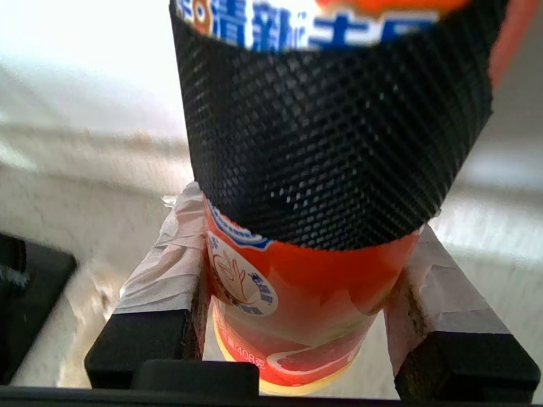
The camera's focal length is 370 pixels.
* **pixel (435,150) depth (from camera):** 2.5 inches
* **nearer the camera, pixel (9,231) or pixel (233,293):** Pixel (233,293)
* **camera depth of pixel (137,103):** 8.0 inches
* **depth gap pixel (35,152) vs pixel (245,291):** 6.9 inches
